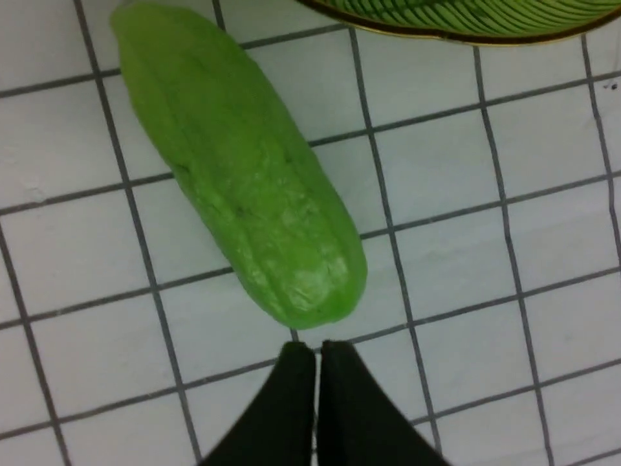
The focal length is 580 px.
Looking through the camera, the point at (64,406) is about 220 millimeters away.
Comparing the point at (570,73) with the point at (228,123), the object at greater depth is the point at (570,73).
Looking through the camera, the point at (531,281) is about 245 millimeters away.
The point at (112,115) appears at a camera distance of 216 millimeters.
